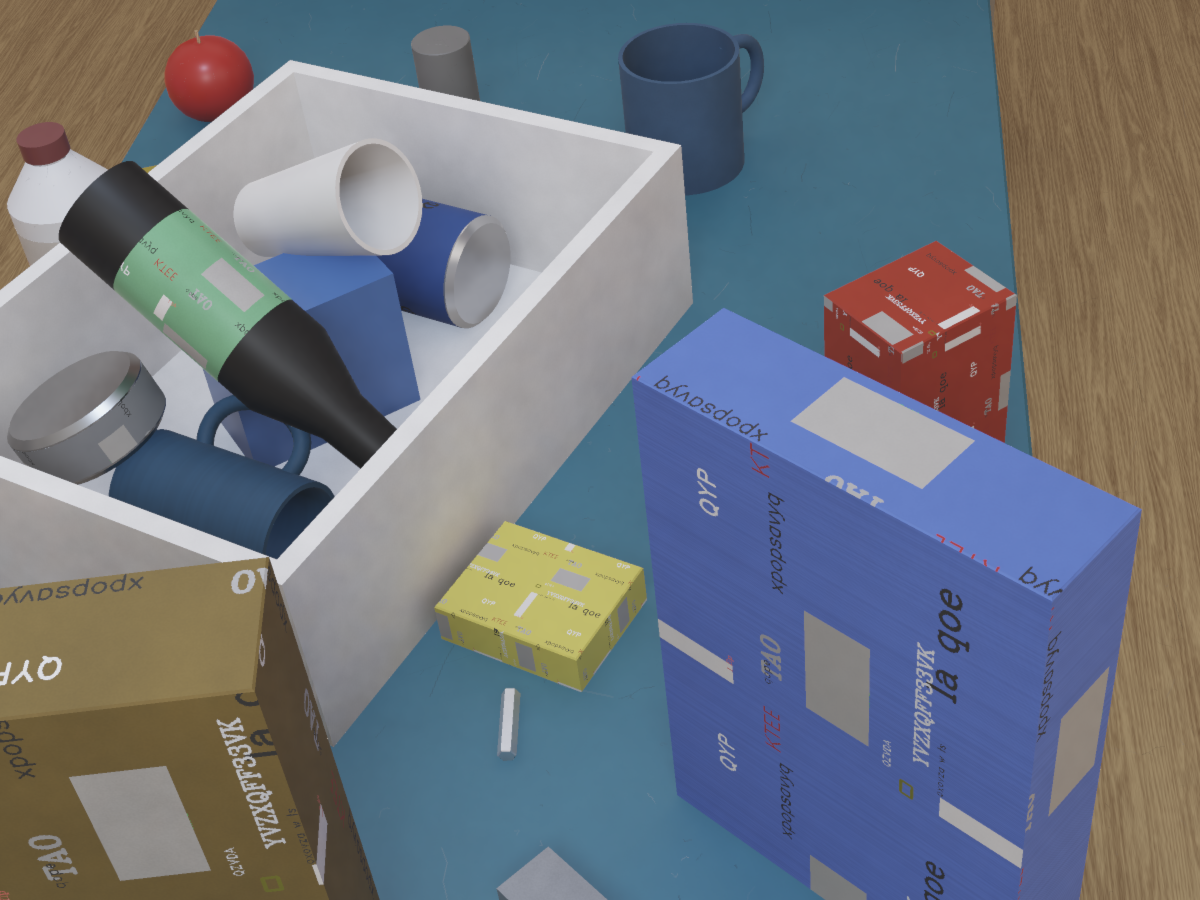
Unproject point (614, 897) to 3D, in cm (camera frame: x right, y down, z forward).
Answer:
(0.7, 20.6, 78.9)

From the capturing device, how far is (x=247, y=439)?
3.313ft

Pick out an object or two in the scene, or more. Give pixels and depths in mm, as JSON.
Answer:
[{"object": "can", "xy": [88, 417], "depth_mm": 925}, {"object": "mug", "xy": [691, 103], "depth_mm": 1161}]

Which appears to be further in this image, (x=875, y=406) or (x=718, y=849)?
(x=718, y=849)

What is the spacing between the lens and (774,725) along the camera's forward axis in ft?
2.368

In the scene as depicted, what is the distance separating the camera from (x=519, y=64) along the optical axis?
1.371m

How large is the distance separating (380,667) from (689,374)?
1.041 ft

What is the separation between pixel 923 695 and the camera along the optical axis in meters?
0.630

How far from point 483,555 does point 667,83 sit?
1.293 ft

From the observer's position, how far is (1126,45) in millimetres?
2796

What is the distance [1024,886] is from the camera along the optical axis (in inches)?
26.02

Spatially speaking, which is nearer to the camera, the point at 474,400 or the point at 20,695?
the point at 20,695

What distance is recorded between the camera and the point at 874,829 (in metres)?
0.710

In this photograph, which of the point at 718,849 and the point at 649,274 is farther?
the point at 649,274

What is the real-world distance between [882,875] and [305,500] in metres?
0.401

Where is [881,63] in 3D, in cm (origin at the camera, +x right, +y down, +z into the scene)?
(21.7, -29.8, 131.8)

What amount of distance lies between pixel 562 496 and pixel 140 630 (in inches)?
18.30

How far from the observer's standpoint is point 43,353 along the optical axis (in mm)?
1019
